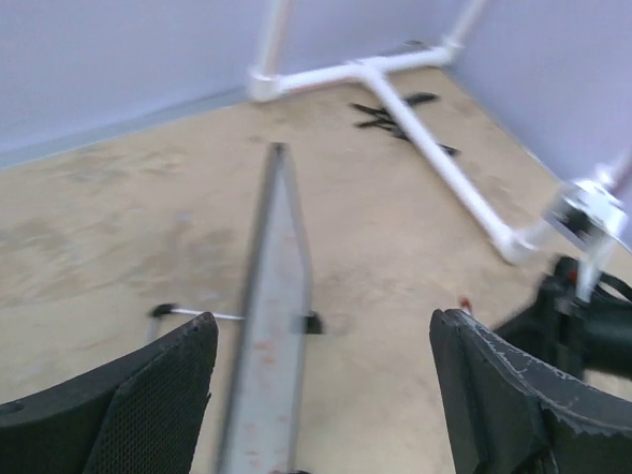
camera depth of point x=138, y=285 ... 486 millimetres.
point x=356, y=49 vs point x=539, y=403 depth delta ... 712 millimetres.
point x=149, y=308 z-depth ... 476 millimetres.
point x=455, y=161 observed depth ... 690 millimetres.
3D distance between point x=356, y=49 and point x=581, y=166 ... 428 millimetres.
